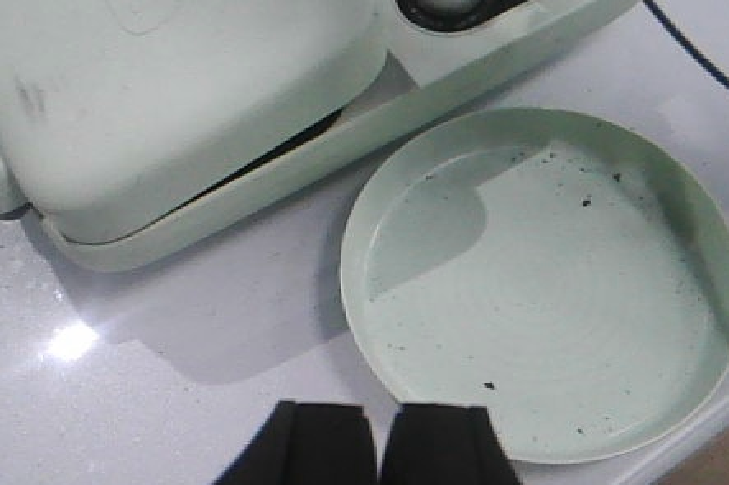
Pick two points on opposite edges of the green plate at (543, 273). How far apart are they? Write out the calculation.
Physical size ≈ 18.2 cm
Edges: (364, 190), (724, 371)
Size in pixels = √((724 - 364)² + (371 - 190)²) = 403 px
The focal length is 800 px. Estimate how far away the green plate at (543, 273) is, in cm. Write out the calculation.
Distance from the camera = focal length × physical size / size in pixels = 800 × 18.2 / 403 = 36.1 cm
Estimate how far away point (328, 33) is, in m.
0.32
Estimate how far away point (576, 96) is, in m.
0.44
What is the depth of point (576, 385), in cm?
36.2
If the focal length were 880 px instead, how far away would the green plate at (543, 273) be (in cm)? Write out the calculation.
Distance from the camera = focal length × physical size / size in pixels = 880 × 18.2 / 403 = 39.7 cm
